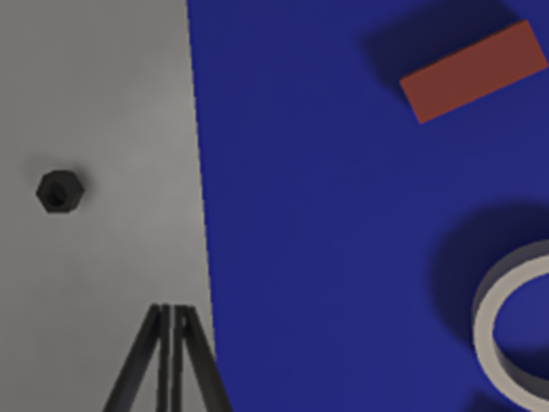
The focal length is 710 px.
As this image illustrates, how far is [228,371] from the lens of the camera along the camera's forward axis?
18.35 inches

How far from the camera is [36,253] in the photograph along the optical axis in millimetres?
475

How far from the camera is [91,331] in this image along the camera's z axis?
0.48m

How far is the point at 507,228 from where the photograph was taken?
1.330ft

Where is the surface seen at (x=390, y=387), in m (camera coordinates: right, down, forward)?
(0.069, 0.110, 0.445)

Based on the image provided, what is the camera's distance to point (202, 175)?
1.422ft

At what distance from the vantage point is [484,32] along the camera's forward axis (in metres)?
0.38

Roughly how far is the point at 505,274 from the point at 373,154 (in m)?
0.09

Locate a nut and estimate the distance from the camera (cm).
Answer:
(49, 192), 45.3 cm

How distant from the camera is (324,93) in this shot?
1.330 feet

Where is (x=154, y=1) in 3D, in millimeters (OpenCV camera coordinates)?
(-71, -122, 412)

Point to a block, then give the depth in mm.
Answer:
(474, 70), 365 mm

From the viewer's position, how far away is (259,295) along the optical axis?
1.466 ft
